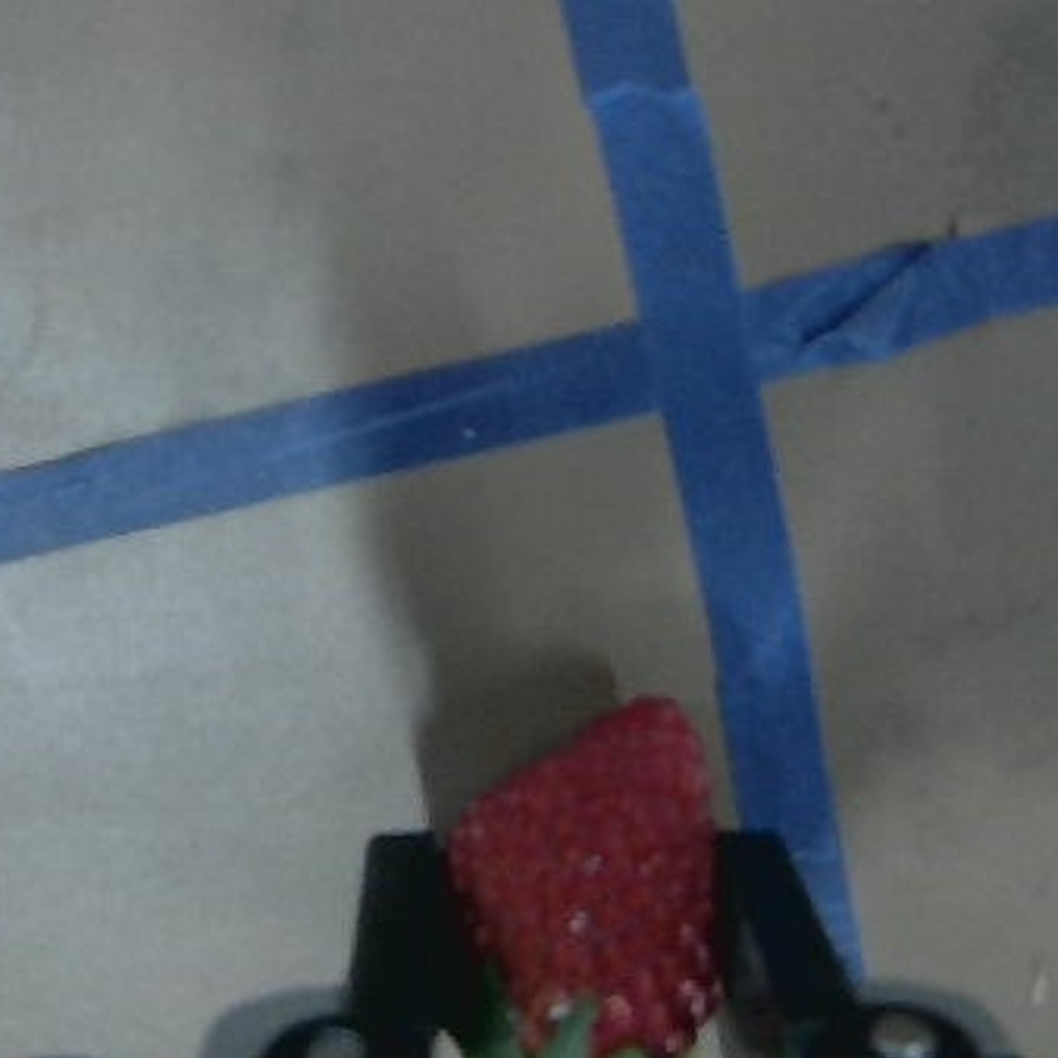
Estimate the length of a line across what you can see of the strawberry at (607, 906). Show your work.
Real span ≈ 2.4 cm
Endpoints: (466, 919), (712, 897)
Span in pixels = √((712 - 466)² + (919 - 897)²) = 247 px
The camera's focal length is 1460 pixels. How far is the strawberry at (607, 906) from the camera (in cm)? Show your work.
Depth = focal length × real span / span in pixels = 1460 × 2.4 / 247 = 14.2 cm
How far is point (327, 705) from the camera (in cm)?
15.9
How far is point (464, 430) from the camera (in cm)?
14.7
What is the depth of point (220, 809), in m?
0.163
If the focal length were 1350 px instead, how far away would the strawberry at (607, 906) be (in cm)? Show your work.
Depth = focal length × real span / span in pixels = 1350 × 2.4 / 247 = 13.1 cm
